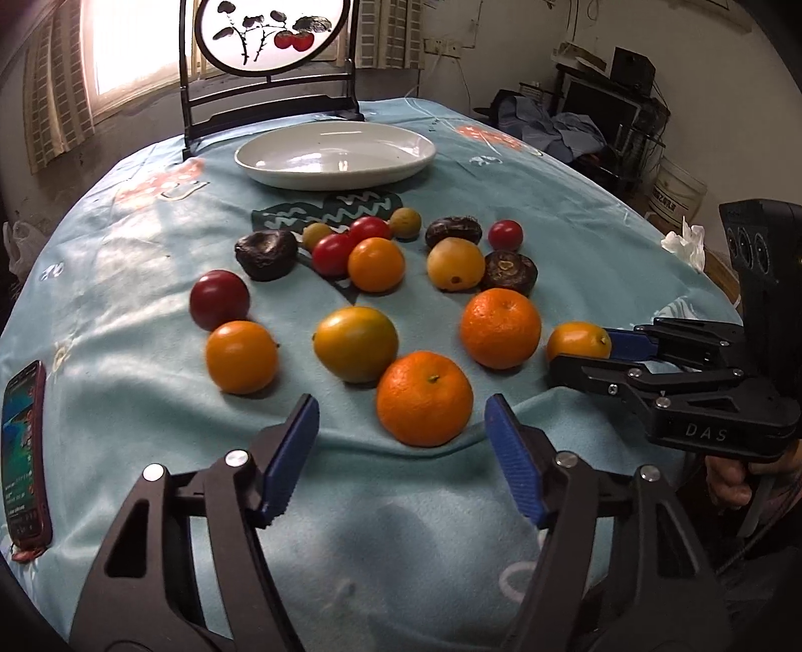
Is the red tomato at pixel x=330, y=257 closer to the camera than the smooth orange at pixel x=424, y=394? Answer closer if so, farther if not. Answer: Farther.
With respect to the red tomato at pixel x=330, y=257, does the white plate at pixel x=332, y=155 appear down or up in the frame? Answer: Up.
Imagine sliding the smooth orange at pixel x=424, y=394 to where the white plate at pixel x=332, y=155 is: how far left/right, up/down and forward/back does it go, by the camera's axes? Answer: Left 10.4 cm, then up 25.7 cm, then forward 25.5 cm.
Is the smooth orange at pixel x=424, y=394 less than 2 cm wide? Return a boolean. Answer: False
